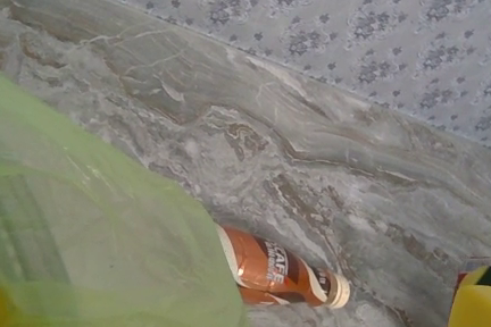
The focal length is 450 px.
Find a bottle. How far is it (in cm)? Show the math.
Pixel: (269, 274)
Edges: (269, 303), (288, 249)
Size in the image = √((288 - 269)² + (303 - 249)²) = 57 px
Real size ≈ 4.8 cm
Distance from the camera = focal length · real size / size in the image = 450 · 4.8 / 57 = 37.9 cm
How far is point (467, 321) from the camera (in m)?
0.09
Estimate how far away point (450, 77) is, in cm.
62.6
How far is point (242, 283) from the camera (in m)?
0.36
